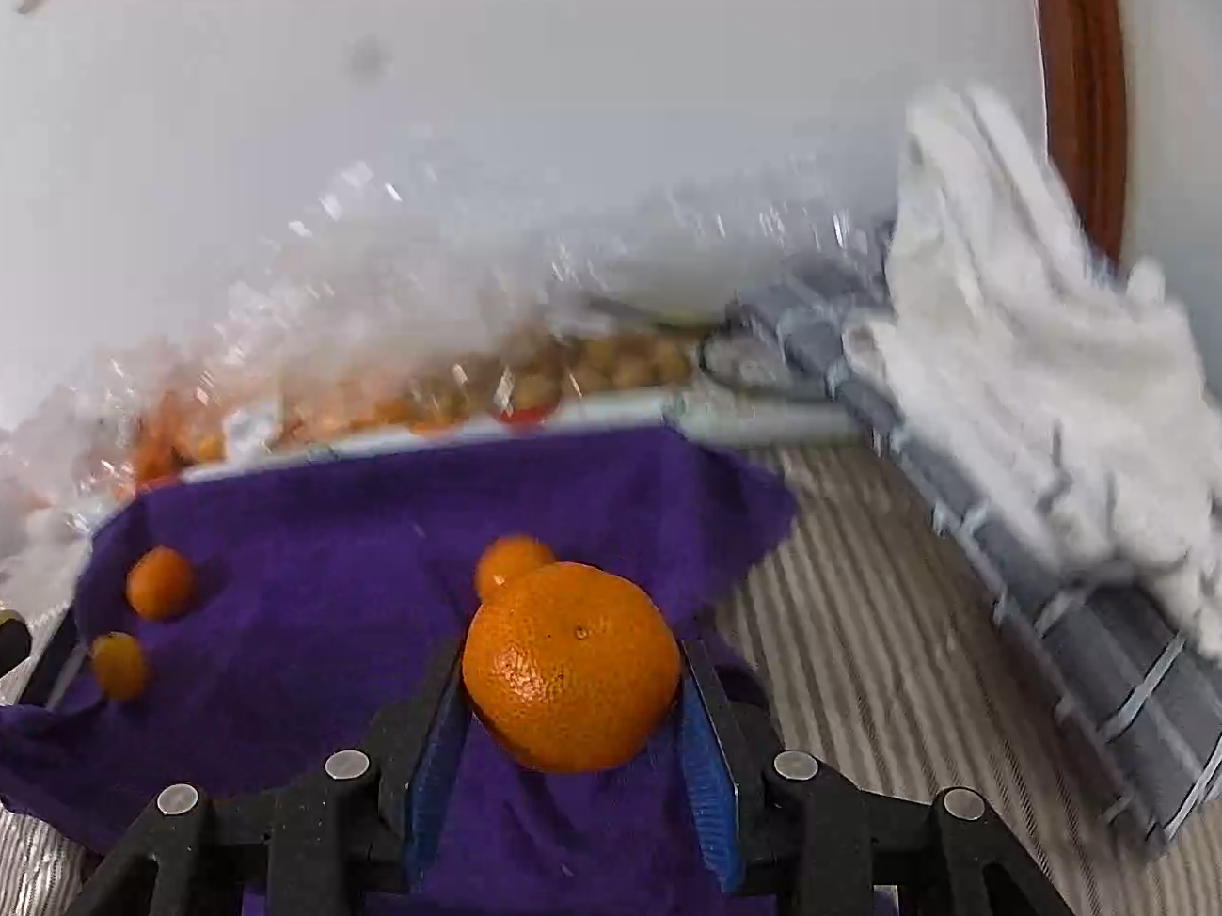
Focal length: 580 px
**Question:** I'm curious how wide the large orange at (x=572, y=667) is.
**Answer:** 41 millimetres.

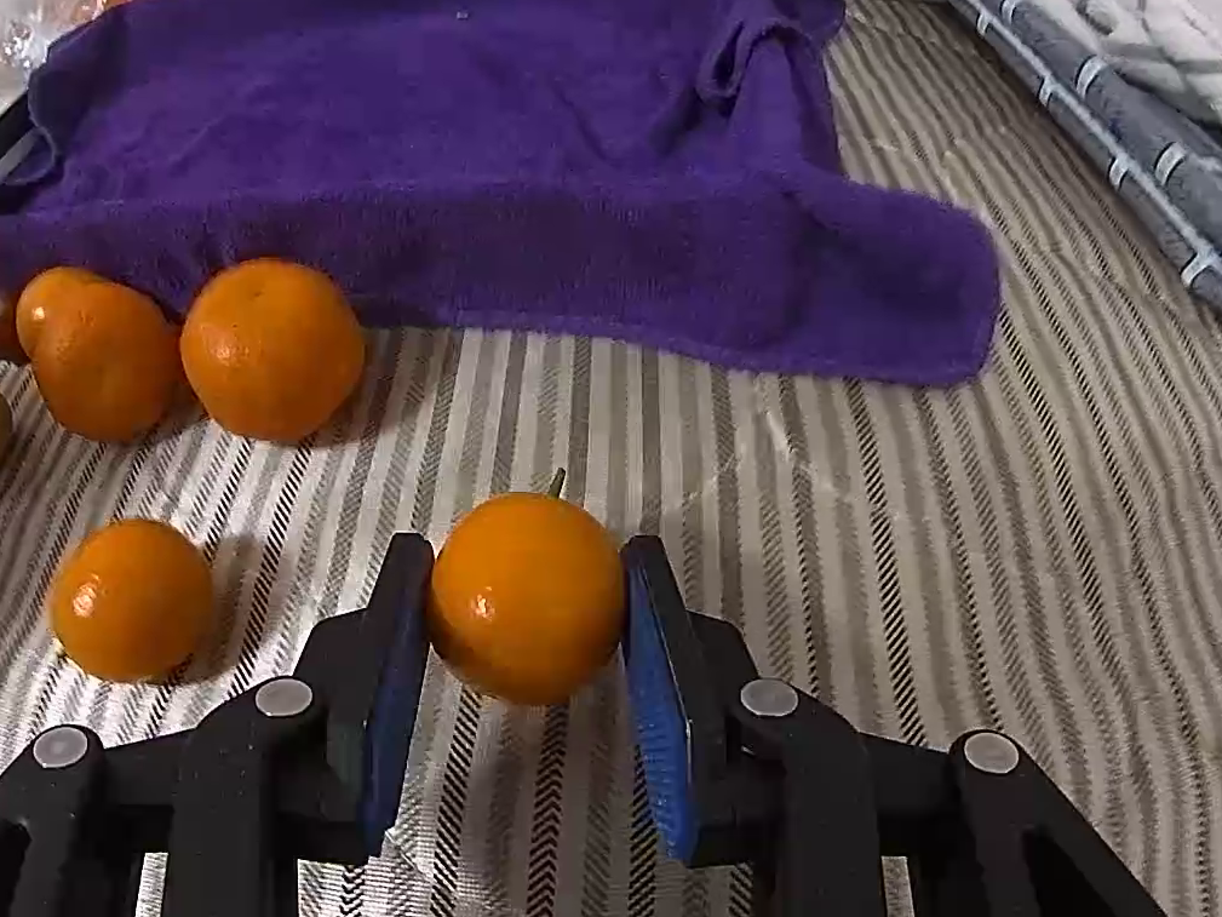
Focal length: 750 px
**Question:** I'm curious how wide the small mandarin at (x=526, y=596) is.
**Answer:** 28 millimetres.

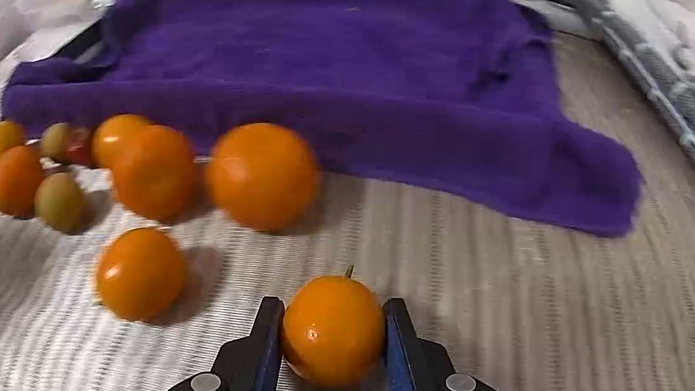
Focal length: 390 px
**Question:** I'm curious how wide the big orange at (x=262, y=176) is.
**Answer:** 44 millimetres.

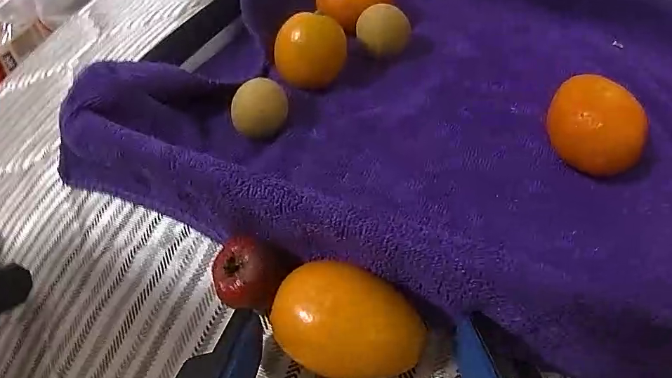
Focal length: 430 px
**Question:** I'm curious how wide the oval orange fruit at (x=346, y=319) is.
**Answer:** 41 millimetres.

